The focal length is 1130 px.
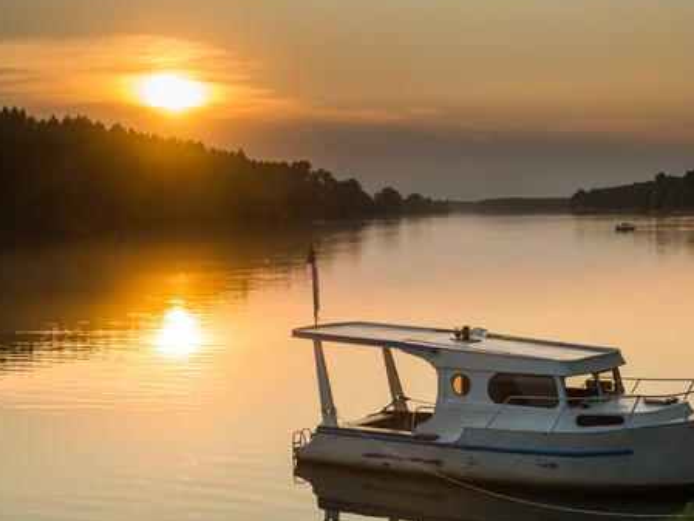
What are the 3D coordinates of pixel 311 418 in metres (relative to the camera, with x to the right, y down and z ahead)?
(-0.98, 4.35, 31.14)

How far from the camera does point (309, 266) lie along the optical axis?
27.7 metres

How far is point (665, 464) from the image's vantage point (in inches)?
872

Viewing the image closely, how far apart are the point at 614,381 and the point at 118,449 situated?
12119mm

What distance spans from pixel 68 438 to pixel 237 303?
34718mm

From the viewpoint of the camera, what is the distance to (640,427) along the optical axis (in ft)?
72.2

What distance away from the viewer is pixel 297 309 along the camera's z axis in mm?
59621

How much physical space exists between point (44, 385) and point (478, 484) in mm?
18206

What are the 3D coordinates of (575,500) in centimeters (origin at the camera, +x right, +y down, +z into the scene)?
(462, 484, 2263)

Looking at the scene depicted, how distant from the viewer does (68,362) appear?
41.7 meters

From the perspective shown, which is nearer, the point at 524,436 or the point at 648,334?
the point at 524,436

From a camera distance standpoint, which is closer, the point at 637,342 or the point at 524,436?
the point at 524,436

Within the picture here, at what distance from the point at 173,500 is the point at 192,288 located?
52022mm

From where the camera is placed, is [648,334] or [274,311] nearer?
[648,334]

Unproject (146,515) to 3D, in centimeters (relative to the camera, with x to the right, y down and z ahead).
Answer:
(-399, 506, 2249)

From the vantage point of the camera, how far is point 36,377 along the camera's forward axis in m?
38.4

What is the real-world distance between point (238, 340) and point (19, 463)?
2149cm

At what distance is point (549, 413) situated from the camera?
23.1 m

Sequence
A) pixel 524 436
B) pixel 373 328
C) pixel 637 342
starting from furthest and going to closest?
pixel 637 342, pixel 373 328, pixel 524 436

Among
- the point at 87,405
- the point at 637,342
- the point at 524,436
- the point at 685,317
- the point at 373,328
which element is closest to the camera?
the point at 524,436

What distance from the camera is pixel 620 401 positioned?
2345 cm

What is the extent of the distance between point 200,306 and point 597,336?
25.1 metres

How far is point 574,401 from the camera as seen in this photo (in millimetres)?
23386
